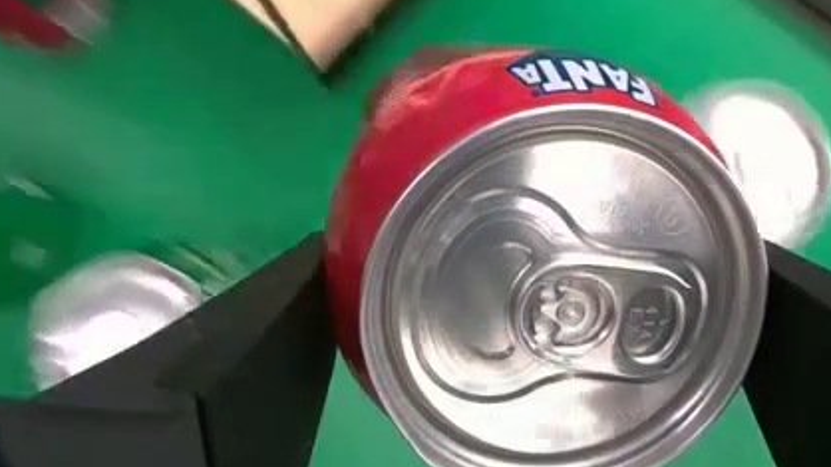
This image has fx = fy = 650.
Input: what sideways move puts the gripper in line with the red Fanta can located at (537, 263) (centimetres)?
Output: left: 0.4 centimetres
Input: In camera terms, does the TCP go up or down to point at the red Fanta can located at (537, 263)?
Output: up
